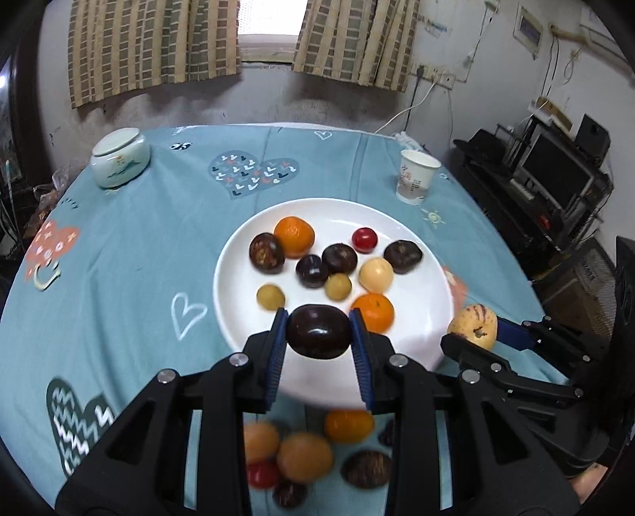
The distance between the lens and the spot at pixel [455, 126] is 103 cm.
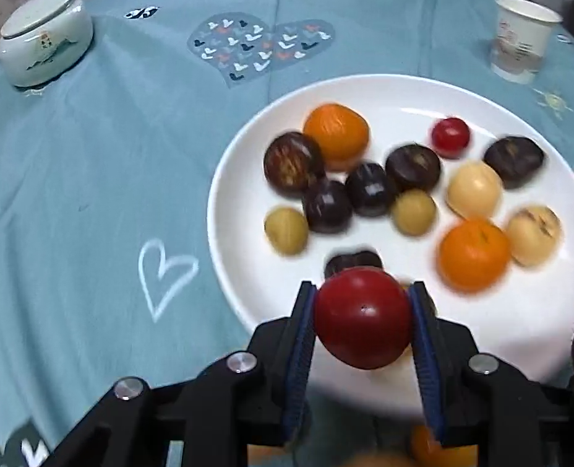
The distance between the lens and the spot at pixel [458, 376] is 8 cm.
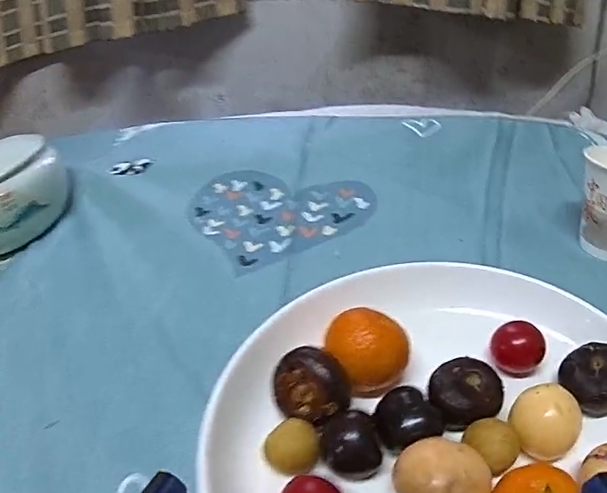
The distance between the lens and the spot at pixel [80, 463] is 24 cm.
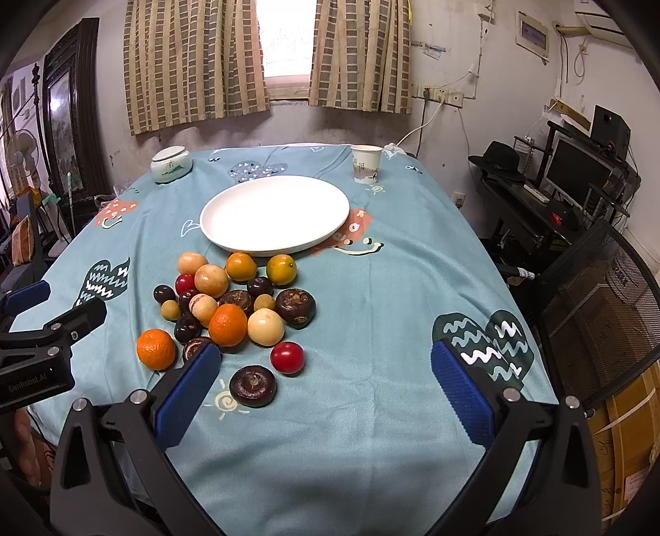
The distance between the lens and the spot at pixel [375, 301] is 30 cm.
